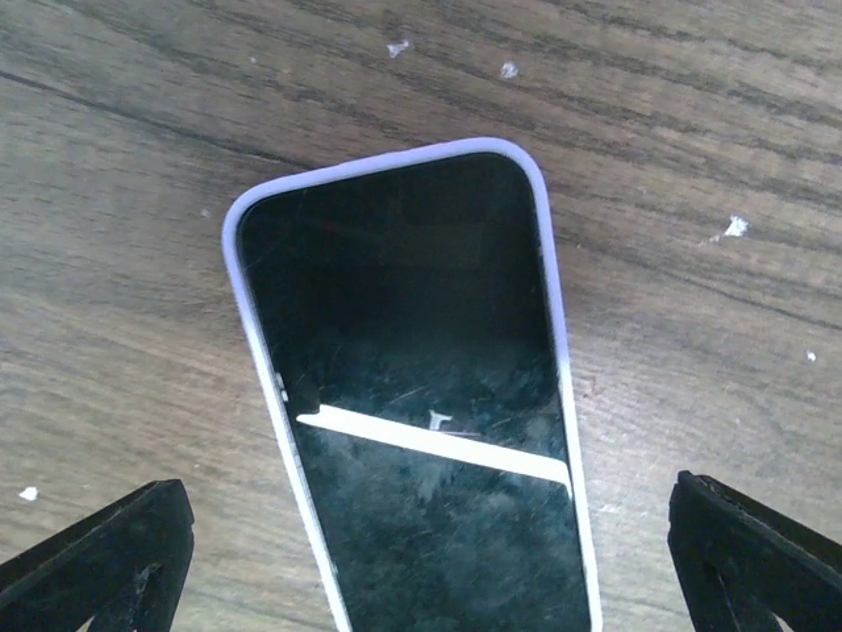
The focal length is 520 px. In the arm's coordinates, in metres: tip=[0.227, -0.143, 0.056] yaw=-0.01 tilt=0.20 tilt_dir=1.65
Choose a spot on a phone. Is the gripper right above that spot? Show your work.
Phone: at (409, 395)
Going straight down, the gripper lands at: (432, 424)
Offset right in the picture ≈ -0.005 m
Offset up in the picture ≈ 0.008 m
Picture right, in the arm's axes = (cos(yaw), sin(yaw)) = (cos(-0.01), sin(-0.01)) = (1.000, -0.010)
Picture up, in the arm's axes = (-sin(yaw), cos(yaw)) = (0.010, 1.000)
Move = offset right × picture right + offset up × picture up = -0.005 × (1.000, -0.010) + 0.008 × (0.010, 1.000) = (-0.005, 0.008) m
New position = tip + move = (0.227, -0.143) + (-0.005, 0.008) = (0.222, -0.135) m
Distance to move = √((-0.005)² + 0.008²) = 0.009 m
Lined up (within 0.02 m)? 0.009 < 0.02, so yes
